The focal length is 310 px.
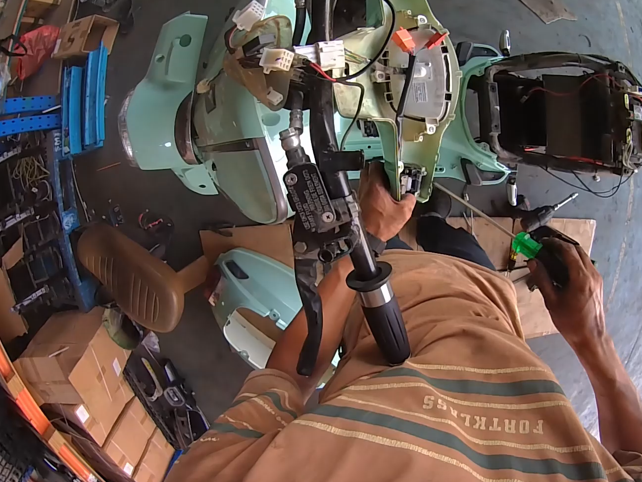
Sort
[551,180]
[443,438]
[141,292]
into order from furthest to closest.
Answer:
[551,180] > [141,292] > [443,438]

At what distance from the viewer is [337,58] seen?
0.246 meters

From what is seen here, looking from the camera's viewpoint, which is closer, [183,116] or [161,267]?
[183,116]

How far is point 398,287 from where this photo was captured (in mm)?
442

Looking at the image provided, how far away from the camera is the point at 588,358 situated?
0.230m

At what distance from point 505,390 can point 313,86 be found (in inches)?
13.76

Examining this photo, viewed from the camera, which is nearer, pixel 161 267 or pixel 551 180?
pixel 161 267

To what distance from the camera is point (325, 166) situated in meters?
0.245

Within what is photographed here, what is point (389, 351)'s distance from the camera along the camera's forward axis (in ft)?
0.999

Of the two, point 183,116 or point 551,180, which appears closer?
point 183,116

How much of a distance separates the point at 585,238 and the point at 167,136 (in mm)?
1889

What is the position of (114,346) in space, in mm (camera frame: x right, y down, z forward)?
(-1341, 618, 1519)

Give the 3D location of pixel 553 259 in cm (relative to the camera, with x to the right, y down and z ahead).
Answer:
(28.1, 1.9, 29.4)

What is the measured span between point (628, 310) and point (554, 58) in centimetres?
217.4

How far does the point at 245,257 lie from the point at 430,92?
112.6 centimetres

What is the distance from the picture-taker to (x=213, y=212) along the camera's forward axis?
1.440m

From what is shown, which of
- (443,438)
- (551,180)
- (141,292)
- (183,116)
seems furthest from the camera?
(551,180)

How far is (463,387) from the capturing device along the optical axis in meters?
0.247

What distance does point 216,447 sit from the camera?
19.2cm

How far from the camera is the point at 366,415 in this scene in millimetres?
205

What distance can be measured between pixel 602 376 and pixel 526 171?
1300mm

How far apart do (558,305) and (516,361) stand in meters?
0.100

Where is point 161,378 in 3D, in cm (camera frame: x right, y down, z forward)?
(-117.4, 92.8, 180.1)
